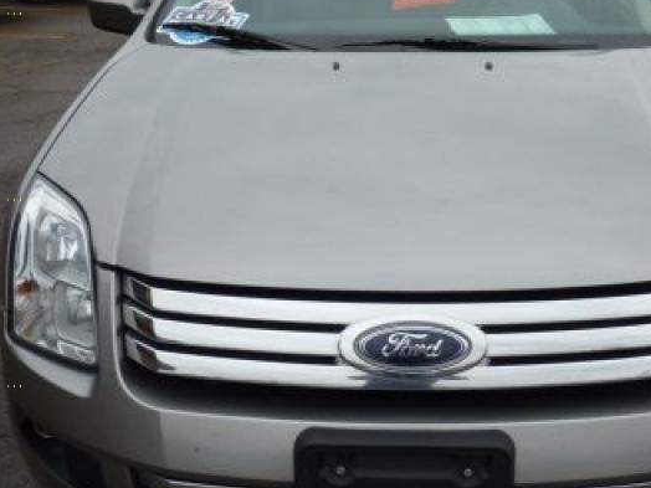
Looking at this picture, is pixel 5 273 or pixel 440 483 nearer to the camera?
pixel 440 483

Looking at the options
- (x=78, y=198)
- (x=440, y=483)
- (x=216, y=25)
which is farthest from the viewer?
(x=216, y=25)

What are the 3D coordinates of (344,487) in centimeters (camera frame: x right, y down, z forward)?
(4, 43, 187)

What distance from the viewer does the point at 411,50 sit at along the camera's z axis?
294 centimetres

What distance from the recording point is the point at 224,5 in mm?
3264

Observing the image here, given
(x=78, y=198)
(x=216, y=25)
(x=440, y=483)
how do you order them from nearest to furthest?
1. (x=440, y=483)
2. (x=78, y=198)
3. (x=216, y=25)

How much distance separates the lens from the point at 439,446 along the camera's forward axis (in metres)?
1.84

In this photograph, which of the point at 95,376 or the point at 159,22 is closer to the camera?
the point at 95,376

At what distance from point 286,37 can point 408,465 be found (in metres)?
1.58

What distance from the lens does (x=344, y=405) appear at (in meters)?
1.92

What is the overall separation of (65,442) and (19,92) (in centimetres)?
649

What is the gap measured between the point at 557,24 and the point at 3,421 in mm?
2057

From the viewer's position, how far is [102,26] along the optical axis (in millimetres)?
4047

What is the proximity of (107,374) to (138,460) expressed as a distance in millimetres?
178

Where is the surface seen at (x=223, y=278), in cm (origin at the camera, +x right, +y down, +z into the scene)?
(-19, 7, 200)

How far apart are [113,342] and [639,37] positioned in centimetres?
183

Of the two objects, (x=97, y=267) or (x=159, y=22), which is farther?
(x=159, y=22)

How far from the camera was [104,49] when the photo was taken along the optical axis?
10.1 m

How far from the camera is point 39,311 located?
2217 mm

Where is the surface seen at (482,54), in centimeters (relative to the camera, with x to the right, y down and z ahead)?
(44, -53, 292)

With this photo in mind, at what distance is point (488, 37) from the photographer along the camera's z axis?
301cm

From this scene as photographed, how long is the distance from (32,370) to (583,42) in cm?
177

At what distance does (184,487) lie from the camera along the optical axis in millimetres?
1974
